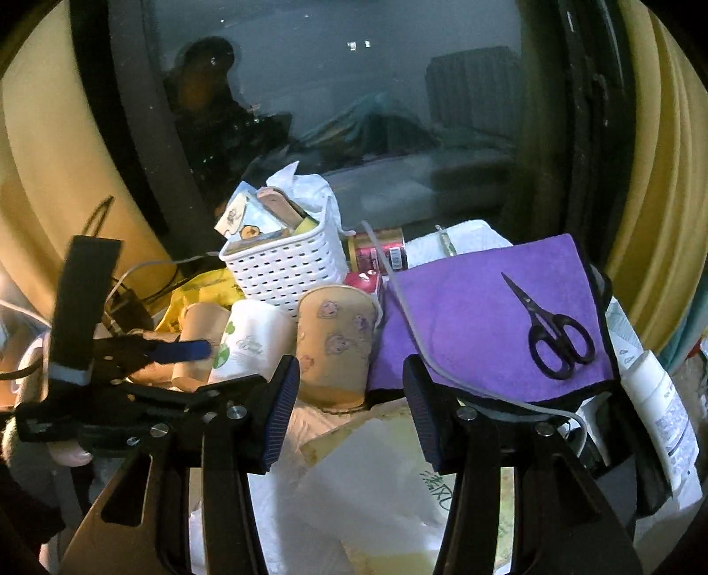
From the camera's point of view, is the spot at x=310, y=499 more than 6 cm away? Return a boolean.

True

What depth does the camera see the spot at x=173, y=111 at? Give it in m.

0.239 m.

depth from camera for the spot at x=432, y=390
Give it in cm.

8.8 cm.

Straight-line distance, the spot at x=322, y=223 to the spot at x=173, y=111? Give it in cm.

27.1 cm.

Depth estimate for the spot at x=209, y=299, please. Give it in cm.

27.5 cm.

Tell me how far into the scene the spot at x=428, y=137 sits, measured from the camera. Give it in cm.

43.5 cm.

